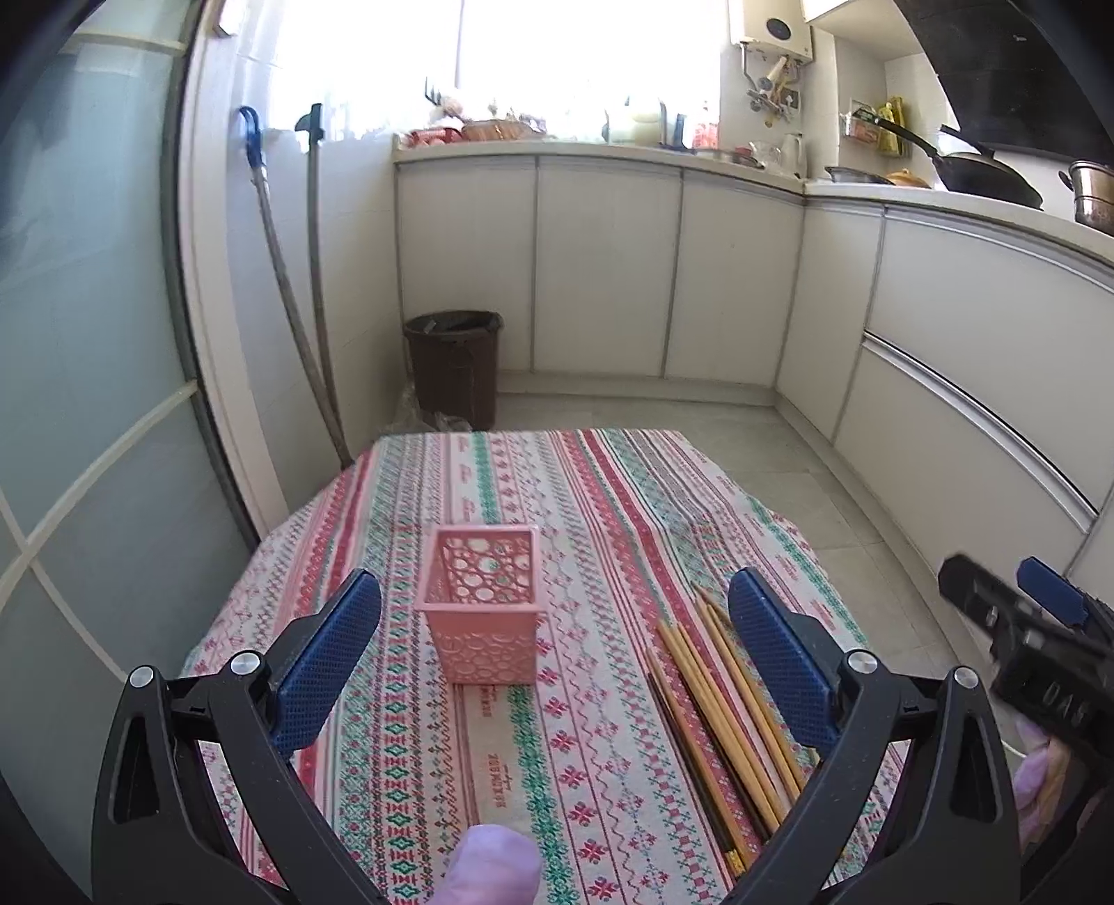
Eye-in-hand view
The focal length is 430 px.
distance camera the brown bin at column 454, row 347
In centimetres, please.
Looks like 95.8 cm.
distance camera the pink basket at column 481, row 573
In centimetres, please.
Looks like 30.7 cm.
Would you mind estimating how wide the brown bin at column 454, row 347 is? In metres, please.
The brown bin at column 454, row 347: about 0.211 m.
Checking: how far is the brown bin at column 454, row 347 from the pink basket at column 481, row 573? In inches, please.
Looks like 29.7 in.
